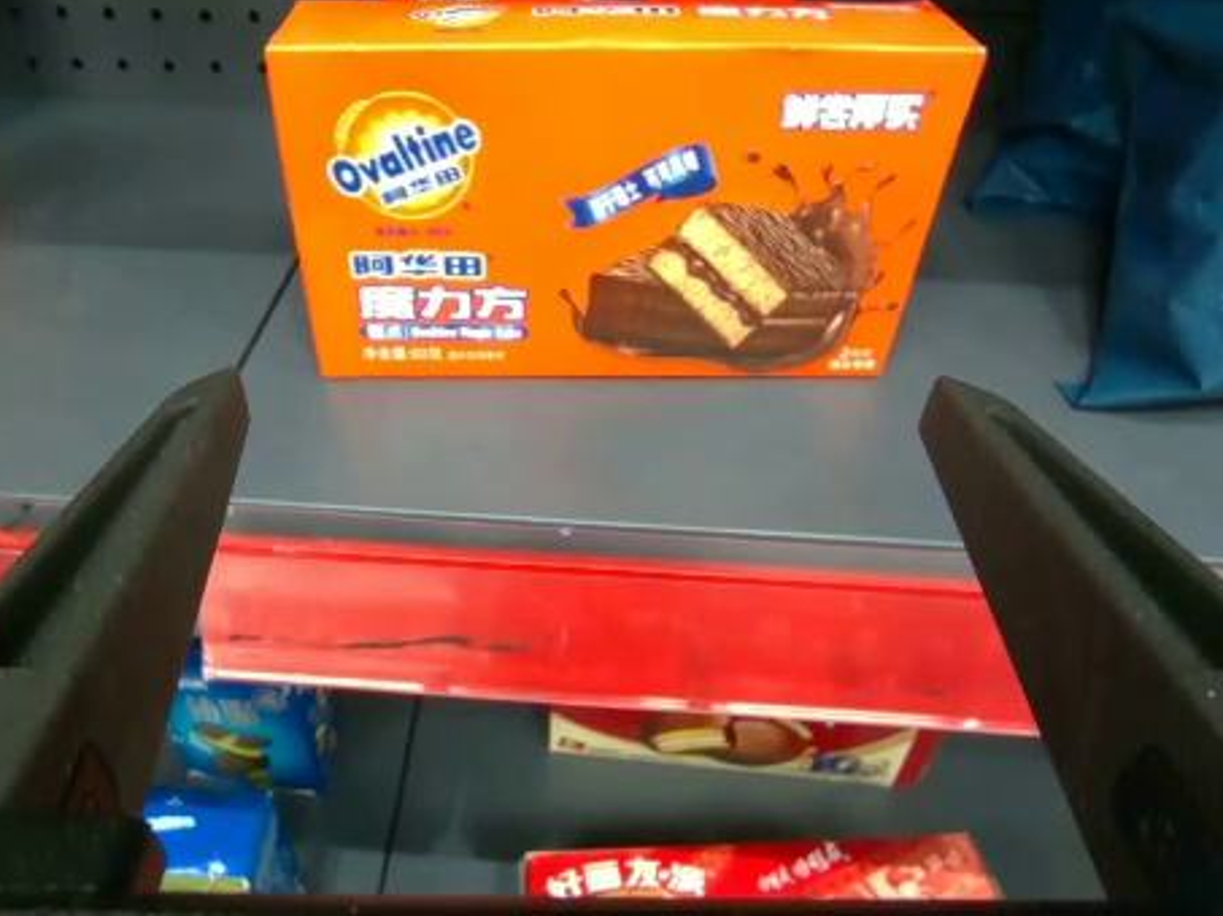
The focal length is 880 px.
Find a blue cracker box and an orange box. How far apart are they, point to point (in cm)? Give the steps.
Blue cracker box: at (217, 825), depth ≈ 48.7 cm
Orange box: at (614, 187), depth ≈ 24.5 cm
Difference across the image ≈ 34.9 cm
Depth difference = 48.7 - 24.5 = 24.2 cm
Total distance = √(difference across the image² + depth difference²) = √(34.9² + 24.2²) = 42.5 cm
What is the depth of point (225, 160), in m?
0.411
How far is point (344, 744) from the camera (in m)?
0.641
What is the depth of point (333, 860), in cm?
58.1
